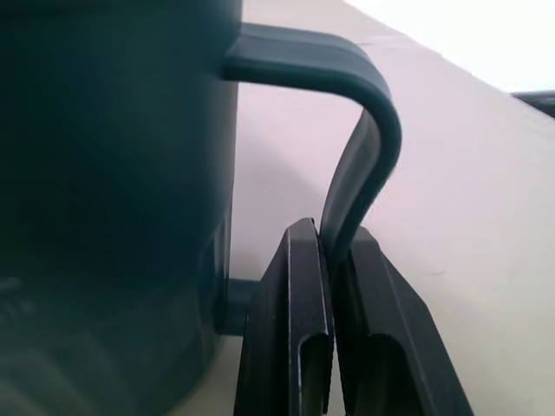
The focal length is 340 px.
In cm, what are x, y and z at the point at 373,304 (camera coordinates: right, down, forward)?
(1.8, 1.7, 6.1)

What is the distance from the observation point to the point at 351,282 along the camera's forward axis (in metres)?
0.065

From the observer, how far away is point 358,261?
68 mm

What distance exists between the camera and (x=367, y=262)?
2.68 inches

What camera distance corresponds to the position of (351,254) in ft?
0.229

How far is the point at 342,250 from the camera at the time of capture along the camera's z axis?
0.231 ft

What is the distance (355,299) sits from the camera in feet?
0.204

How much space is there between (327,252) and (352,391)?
0.088 ft

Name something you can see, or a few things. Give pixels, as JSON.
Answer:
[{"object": "loop handle", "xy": [360, 157]}]

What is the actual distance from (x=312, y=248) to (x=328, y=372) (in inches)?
0.92

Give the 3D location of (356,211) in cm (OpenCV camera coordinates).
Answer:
(1.6, 0.1, 6.6)

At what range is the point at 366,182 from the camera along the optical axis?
0.062m

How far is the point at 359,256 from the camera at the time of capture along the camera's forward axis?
69 mm
